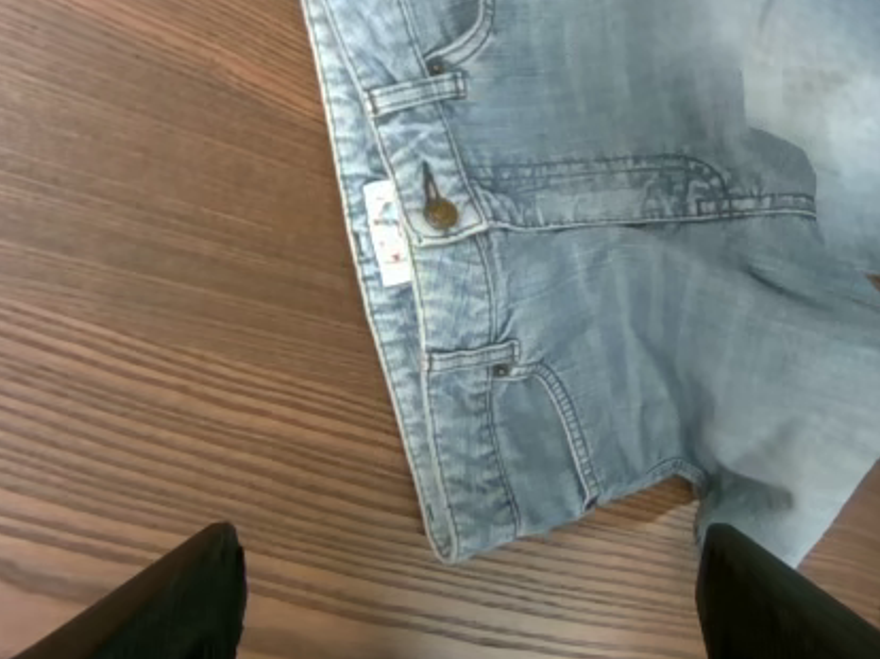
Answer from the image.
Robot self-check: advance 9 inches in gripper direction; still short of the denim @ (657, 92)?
Yes.
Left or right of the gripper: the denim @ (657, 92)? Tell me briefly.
Relative to the end effector, the denim @ (657, 92) falls on the right.
